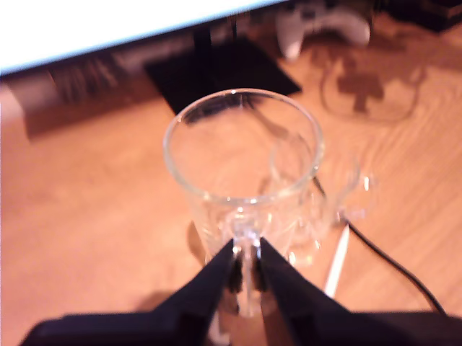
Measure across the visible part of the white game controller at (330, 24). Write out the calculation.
Actual span ≈ 14.5 cm
Opposite edges: (277, 35), (363, 18)
Apparent span = √((363 - 277)² + (35 - 18)²) = 88 px
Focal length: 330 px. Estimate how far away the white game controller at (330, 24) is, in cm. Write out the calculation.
Depth = focal length × actual span / apparent span = 330 × 14.5 / 88 = 54.4 cm
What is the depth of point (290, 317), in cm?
7.7
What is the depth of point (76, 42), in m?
0.314
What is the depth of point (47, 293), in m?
0.288
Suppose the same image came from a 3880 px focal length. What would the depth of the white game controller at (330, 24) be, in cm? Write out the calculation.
Depth = focal length × actual span / apparent span = 3880 × 14.5 / 88 = 639.3 cm
